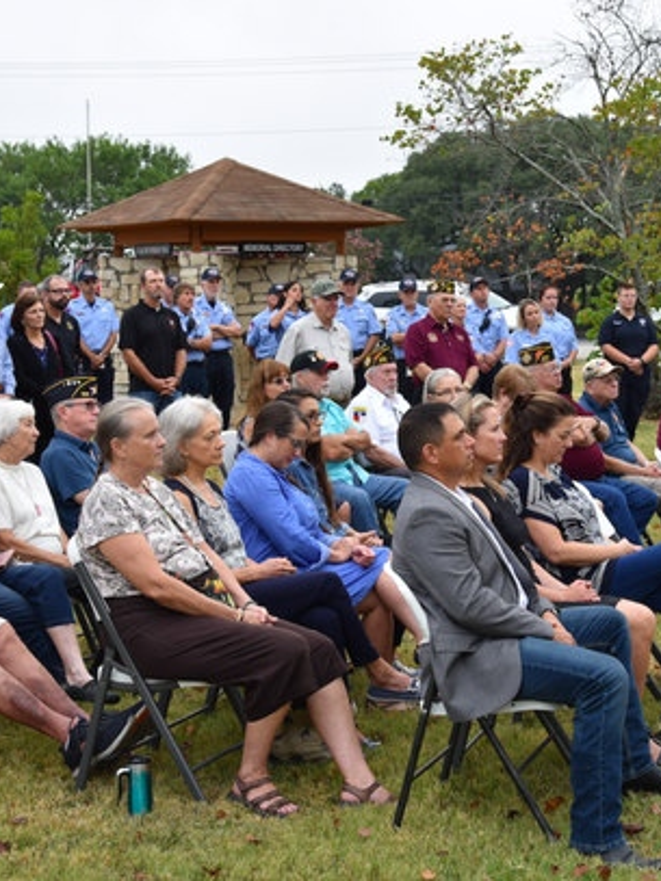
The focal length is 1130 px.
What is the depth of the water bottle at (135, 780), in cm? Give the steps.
Edges: (132, 755), (135, 815)
True span ≈ 21.9 cm
Span in the image = sqrt((135 - 132)^2 + (815 - 755)^2) = 60 px
Distance from the camera = focal length * true span / span in the image = 1130 * 21.9 / 60 = 412.4 cm
